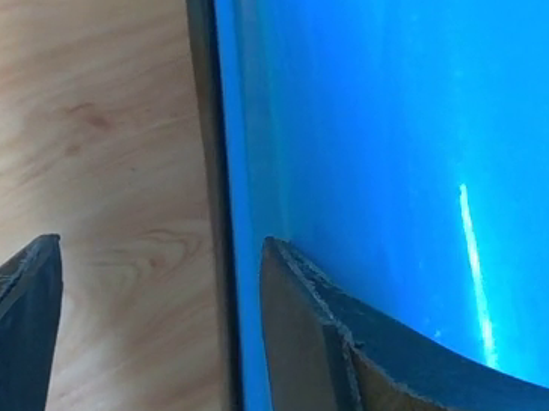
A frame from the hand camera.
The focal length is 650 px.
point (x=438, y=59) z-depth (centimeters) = 13.8
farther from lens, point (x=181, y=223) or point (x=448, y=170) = point (x=181, y=223)
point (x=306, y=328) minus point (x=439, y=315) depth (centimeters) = -3.4
